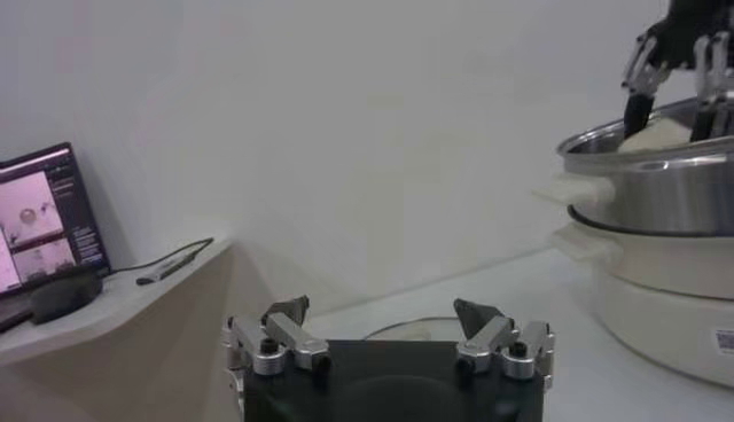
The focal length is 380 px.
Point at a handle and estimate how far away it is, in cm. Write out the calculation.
Pixel: (571, 189)
Edge pixels: (535, 189), (614, 189)
Size in pixels = 614 - 535 = 79 px
Actual size ≈ 7.4 cm
Depth = focal length * actual size / size in pixels = 380 * 7.4 / 79 = 35.6 cm
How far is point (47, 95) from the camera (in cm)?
67.5
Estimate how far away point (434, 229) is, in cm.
72.0
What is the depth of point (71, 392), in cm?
78.8
